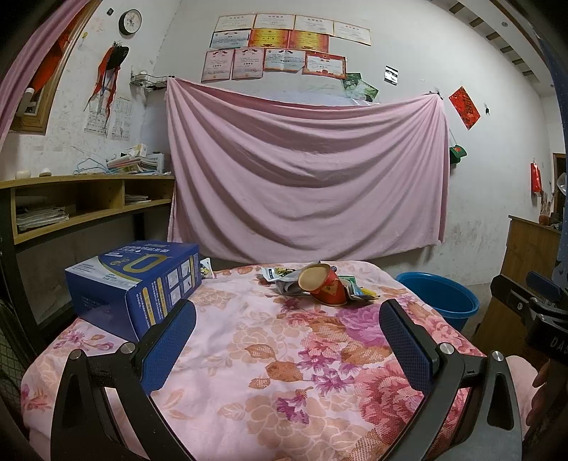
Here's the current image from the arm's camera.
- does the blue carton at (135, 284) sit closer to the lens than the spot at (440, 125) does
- Yes
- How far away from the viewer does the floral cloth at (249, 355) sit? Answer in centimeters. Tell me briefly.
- Along the camera's viewing axis, the floral cloth at (249, 355) is 20.5cm out.
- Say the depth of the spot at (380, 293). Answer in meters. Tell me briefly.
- The distance from the camera to the spot at (380, 293) is 0.375m.
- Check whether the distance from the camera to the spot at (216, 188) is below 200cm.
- Yes
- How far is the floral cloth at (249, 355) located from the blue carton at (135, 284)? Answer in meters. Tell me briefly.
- distance from the floral cloth at (249, 355) to the blue carton at (135, 284) is roughly 0.141m
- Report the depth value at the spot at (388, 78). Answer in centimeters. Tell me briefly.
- The camera is separated from the spot at (388, 78) by 109.0cm.
